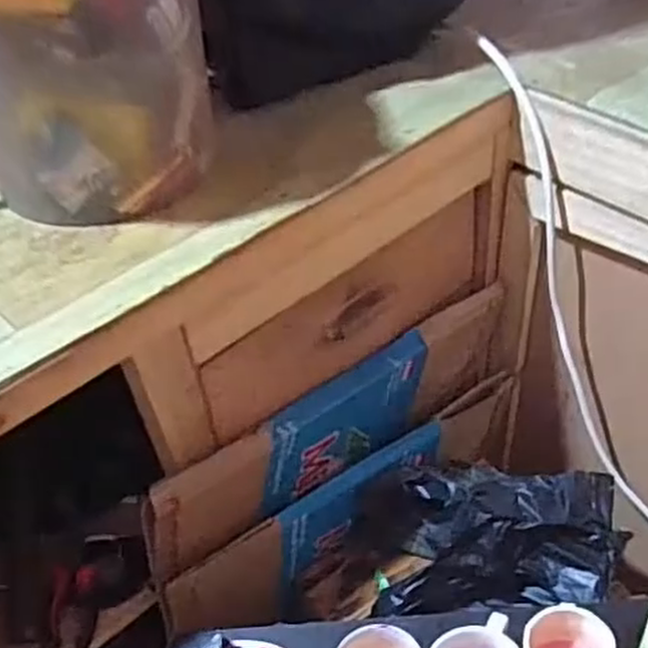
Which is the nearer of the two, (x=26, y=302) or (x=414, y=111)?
(x=26, y=302)

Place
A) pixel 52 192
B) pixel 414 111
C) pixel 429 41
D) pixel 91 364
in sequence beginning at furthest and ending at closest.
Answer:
pixel 429 41 > pixel 414 111 > pixel 52 192 > pixel 91 364

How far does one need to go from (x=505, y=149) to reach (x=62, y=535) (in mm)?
643

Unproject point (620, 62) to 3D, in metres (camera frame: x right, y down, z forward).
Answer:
(0.318, -0.268, 0.883)

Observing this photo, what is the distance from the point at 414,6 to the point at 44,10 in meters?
0.400

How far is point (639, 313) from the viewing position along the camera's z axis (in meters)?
0.884

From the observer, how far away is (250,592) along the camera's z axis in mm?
774

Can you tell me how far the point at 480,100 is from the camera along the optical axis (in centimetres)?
84.1

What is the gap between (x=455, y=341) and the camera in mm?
935

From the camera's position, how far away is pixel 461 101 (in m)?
0.842

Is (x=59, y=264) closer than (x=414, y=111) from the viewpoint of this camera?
Yes

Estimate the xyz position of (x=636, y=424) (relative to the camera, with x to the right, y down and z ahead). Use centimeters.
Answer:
(39.0, 12.6, 93.7)

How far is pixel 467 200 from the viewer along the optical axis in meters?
0.911

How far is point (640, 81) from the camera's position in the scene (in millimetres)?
847

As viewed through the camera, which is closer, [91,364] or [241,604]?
[91,364]

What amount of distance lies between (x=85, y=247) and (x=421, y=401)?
1.417 ft

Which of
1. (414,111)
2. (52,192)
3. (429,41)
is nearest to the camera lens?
(52,192)

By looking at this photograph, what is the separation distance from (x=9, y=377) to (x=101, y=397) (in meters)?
0.271

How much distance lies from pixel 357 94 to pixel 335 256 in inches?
7.52

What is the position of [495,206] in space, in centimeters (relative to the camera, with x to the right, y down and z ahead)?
(20.0, -12.8, 93.3)

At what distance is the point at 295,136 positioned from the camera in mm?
814

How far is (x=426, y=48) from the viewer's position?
933 mm

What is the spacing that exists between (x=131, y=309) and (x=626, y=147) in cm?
49.8
